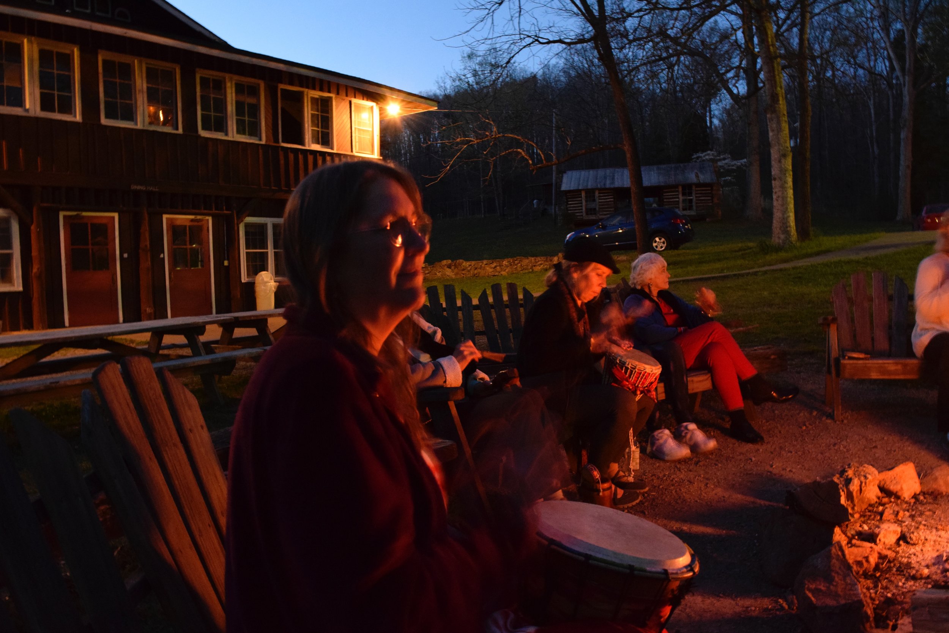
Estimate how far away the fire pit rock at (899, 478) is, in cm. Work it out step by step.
Edge pixels: (878, 486), (916, 471)
Real size: about 23.8 cm
Apparent size = sqrt((916 - 878)^2 + (486 - 471)^2) = 41 px
Focal length: about 760 px
Depth = focal length * real size / apparent size = 760 * 23.8 / 41 = 441.2 cm
